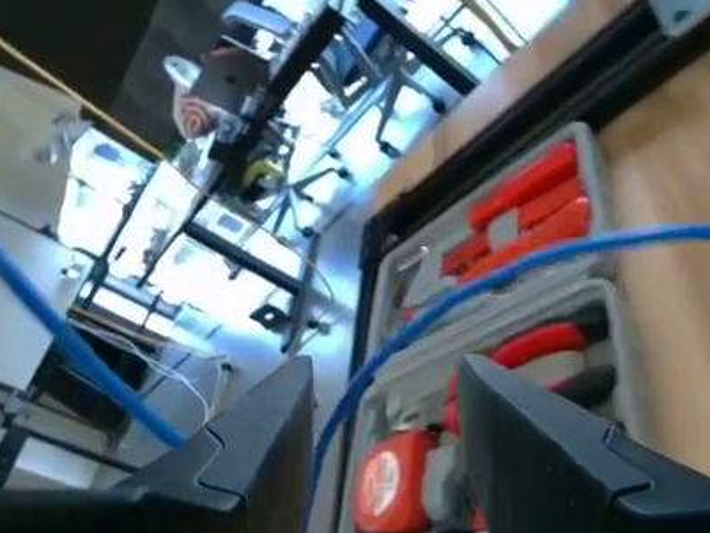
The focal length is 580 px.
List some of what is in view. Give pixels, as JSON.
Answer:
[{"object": "cord", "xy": [20, 287]}]

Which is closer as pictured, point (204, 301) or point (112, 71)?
point (112, 71)

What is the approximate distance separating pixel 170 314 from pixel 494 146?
4.497 meters

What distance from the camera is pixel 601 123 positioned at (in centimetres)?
38.4

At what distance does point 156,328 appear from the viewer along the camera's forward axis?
4.539m

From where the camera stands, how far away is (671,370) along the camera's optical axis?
0.262 meters

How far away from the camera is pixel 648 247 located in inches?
12.08

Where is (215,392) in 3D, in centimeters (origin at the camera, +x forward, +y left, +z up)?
(333.0, 83.3, -74.7)

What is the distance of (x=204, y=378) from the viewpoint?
360.5 centimetres

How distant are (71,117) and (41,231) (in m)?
0.995

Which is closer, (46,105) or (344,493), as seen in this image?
(344,493)

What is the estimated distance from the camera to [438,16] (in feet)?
9.409

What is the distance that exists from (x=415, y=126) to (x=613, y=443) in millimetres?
2900

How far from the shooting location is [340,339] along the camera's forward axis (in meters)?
2.396

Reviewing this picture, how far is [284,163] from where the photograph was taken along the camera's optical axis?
324.8cm

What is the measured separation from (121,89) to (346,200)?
1.517 metres

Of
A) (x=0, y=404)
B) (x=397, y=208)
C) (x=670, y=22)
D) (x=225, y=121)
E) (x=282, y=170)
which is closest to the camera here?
(x=670, y=22)

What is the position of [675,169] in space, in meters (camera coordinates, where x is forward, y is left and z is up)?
(0.319, -0.173, 0.052)
